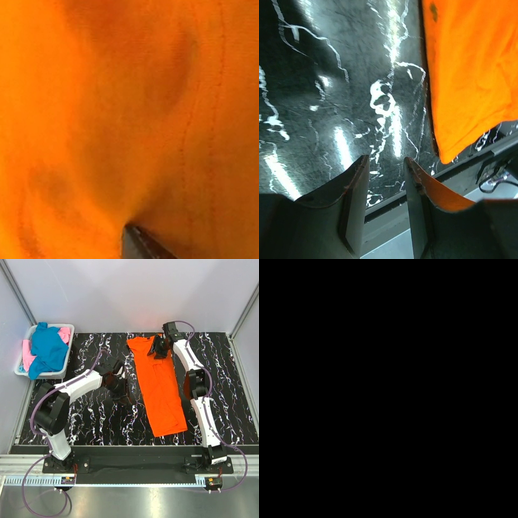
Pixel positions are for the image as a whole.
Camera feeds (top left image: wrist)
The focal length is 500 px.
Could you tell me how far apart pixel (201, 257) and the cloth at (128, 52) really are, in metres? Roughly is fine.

0.06 metres or so.

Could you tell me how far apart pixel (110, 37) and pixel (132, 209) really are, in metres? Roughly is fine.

0.05 metres or so.

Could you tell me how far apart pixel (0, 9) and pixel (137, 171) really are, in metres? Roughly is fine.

0.06 metres or so.

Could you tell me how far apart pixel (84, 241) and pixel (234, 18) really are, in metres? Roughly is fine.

0.08 metres or so.

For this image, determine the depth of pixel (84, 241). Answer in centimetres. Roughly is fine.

Its depth is about 15 centimetres.

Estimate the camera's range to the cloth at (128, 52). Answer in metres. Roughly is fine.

0.13 metres from the camera.

